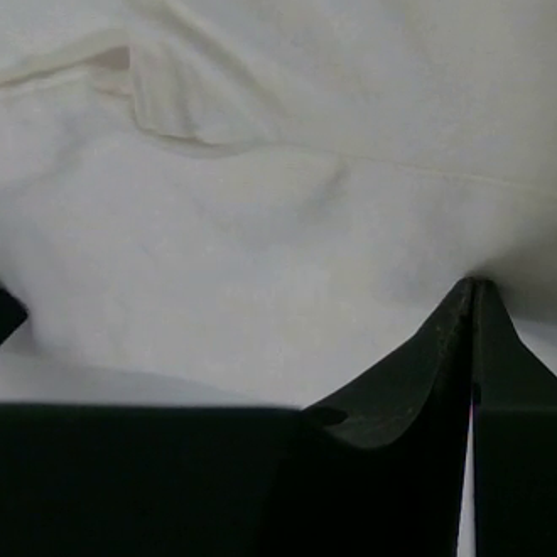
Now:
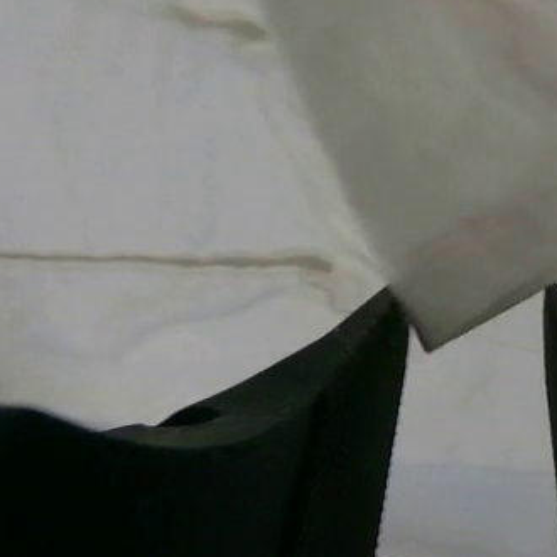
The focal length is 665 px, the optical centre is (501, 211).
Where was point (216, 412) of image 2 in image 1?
on the gripper
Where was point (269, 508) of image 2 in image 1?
on the gripper
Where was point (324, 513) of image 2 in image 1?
on the gripper
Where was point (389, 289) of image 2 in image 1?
on the gripper
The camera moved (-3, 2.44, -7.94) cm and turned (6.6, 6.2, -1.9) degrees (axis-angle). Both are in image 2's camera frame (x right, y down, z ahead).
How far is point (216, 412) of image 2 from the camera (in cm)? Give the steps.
In image 1: it moves with the camera, so can't triangulate
Depth by eye: about 7.8 cm
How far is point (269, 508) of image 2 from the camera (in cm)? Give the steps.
In image 1: it moves with the camera, so can't triangulate
Depth by eye: about 6.3 cm
